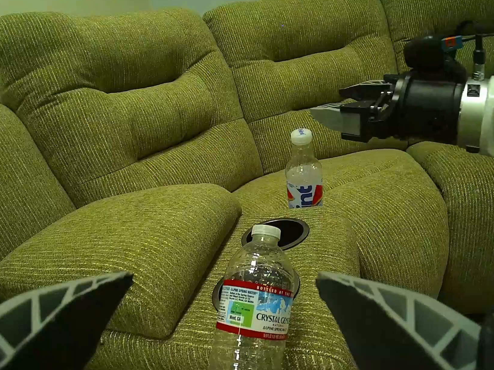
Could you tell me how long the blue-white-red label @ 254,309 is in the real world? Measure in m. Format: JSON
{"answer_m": 0.059}
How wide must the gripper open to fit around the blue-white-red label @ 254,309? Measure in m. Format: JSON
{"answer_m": 0.040}
